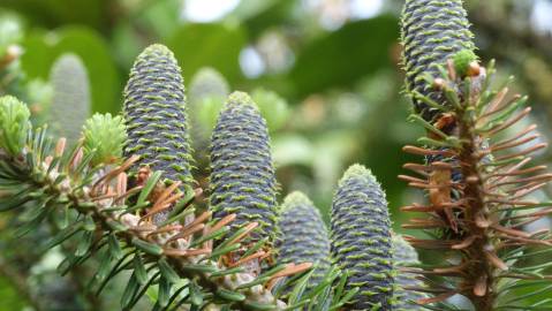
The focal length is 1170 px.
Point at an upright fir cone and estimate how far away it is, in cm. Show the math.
Pixel: (158, 115)
Opposite edges: (149, 46), (165, 217)
Span in the image = √((165 - 149)² + (217 - 46)²) = 172 px
Actual span ≈ 6.3 cm
Depth = focal length · actual span / span in the image = 1170 · 6.3 / 172 = 42.9 cm
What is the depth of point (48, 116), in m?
0.560
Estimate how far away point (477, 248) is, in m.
0.422
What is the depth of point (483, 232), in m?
0.420
